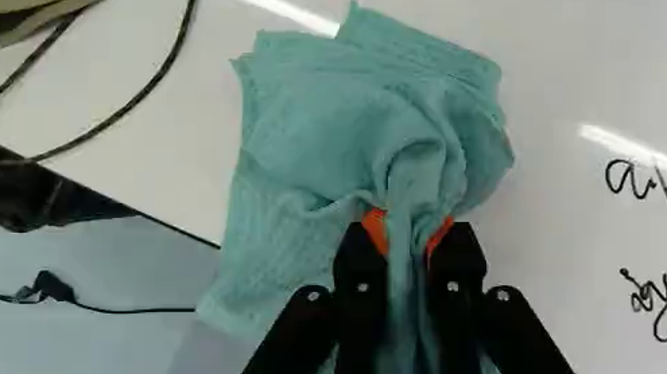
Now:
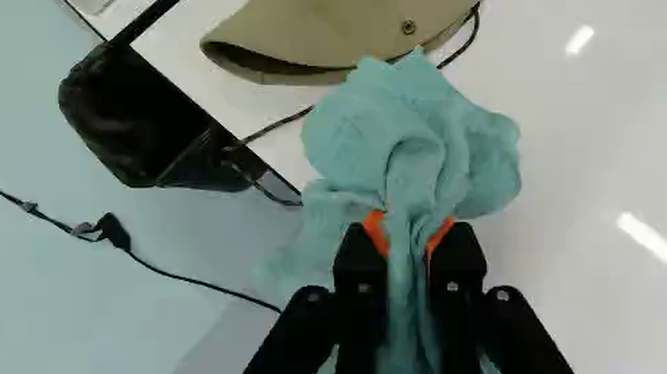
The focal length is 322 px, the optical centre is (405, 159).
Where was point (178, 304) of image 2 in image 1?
[140, 336]
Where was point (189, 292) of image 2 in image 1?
[147, 322]
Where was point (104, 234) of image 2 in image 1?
[45, 293]
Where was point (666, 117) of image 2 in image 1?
out of view
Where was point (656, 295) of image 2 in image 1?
hidden
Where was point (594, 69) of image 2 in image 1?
out of view
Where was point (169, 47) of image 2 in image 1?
out of view
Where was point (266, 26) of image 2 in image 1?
out of view
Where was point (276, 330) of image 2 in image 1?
on the gripper
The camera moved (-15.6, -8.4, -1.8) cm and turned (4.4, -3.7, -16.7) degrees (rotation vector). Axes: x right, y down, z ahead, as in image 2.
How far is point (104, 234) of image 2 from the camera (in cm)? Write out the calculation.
Match in image 1: (45, 293)
Lens distortion: too large to triangulate
Depth by eye ≈ 99.3 cm
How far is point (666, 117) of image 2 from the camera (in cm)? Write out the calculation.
Match in image 1: out of view, so can't triangulate
Depth by eye ≈ 26.9 cm
